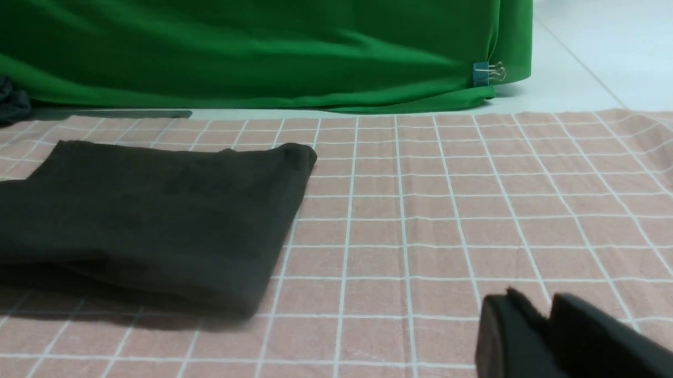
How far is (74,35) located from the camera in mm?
682

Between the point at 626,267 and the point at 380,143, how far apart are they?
0.279 metres

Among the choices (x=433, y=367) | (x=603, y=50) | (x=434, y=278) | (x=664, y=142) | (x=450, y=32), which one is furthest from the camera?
(x=603, y=50)

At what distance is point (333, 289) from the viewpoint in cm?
36.5

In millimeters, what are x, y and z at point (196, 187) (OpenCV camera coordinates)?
(-128, -1, 462)

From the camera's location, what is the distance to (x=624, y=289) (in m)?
0.345

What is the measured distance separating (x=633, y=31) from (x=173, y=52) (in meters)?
0.770

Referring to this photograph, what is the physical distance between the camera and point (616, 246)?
384mm

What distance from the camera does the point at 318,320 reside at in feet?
1.115

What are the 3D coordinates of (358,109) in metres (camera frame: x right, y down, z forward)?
(0.028, -0.104, 0.661)

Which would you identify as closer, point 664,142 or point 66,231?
point 66,231

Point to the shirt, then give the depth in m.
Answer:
(147,212), 0.414 m

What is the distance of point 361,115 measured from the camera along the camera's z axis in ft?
2.090

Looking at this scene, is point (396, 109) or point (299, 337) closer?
point (299, 337)

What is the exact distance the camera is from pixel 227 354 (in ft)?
1.050

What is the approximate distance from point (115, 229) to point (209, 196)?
0.085 meters

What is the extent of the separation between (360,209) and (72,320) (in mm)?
240

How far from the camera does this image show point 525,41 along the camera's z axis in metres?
0.653
